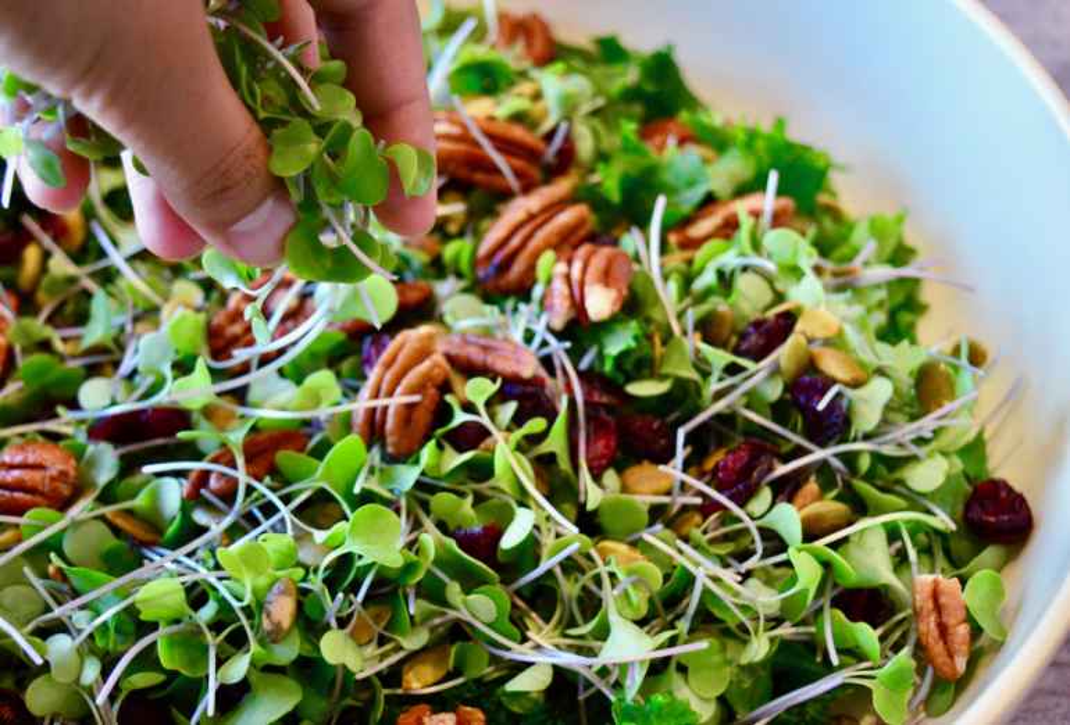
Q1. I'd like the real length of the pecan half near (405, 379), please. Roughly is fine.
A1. 28 millimetres.

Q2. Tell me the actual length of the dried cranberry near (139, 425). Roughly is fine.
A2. 22 millimetres.

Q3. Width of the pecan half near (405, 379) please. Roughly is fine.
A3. 15 millimetres.

